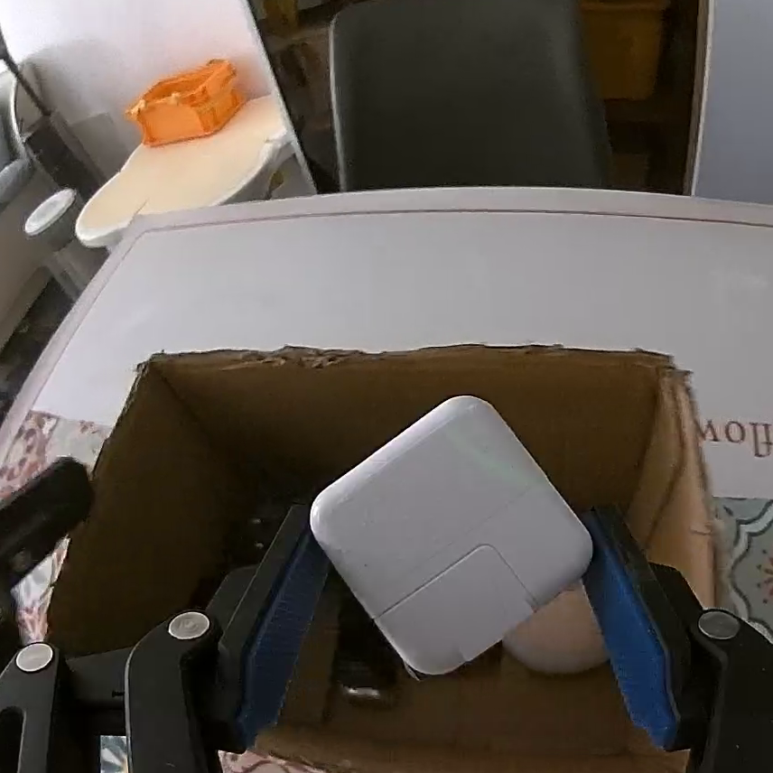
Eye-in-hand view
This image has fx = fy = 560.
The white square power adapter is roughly 4 cm across.
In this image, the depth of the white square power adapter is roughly 10 cm.
